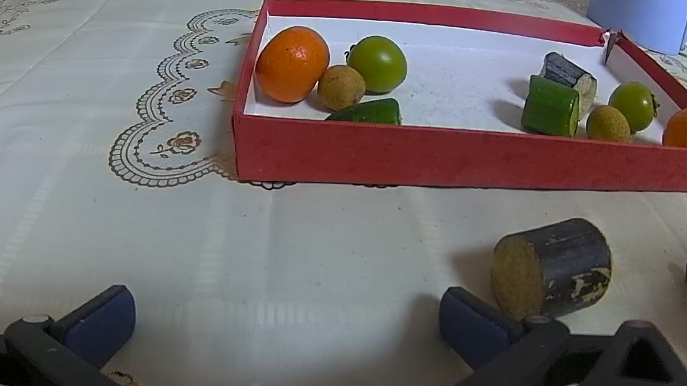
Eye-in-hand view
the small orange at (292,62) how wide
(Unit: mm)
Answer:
About 35 millimeters
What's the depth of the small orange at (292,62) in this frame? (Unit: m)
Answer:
About 0.245 meters
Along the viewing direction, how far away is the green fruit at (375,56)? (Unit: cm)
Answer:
About 26.3 centimeters
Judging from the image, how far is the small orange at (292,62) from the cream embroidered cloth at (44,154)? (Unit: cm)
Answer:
About 14.7 centimeters
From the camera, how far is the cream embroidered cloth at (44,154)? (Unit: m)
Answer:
About 0.232 meters
